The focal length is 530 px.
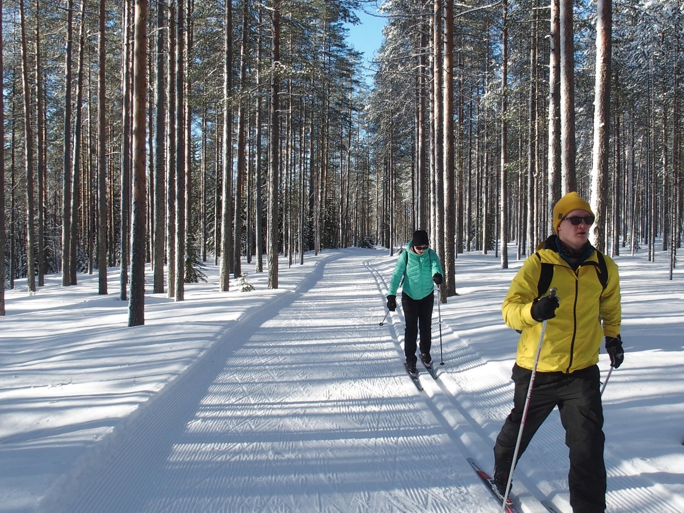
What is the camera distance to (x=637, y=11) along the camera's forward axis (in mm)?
17491

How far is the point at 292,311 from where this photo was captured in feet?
45.1

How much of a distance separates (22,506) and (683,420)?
5.51m

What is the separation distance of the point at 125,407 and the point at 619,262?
2658cm

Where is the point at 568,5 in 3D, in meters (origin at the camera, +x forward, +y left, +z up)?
(8.83, -3.98, 4.40)

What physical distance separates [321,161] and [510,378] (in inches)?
1431

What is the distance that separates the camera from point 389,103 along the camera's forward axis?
3140 cm

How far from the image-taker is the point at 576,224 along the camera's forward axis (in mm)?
3216

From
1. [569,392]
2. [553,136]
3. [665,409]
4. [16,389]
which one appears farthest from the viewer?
[553,136]

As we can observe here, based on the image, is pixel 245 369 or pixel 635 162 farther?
pixel 635 162

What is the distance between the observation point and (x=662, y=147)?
28029 millimetres

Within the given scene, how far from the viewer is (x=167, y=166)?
19.8 m

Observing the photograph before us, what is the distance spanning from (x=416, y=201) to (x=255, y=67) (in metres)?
12.0

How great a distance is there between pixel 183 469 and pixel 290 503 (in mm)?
1154

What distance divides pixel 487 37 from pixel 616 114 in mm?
6661

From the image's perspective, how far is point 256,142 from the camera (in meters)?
19.5

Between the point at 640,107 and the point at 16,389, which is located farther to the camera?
the point at 640,107

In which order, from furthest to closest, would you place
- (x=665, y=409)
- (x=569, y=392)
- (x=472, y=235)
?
(x=472, y=235) → (x=665, y=409) → (x=569, y=392)

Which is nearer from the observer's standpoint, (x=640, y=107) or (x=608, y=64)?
(x=608, y=64)

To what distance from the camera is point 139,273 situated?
11.7 m

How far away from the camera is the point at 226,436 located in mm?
5384

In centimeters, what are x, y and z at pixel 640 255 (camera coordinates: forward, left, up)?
(3229, -1916, 9)

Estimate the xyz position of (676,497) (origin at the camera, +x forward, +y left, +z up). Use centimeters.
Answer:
(359, -237, -171)
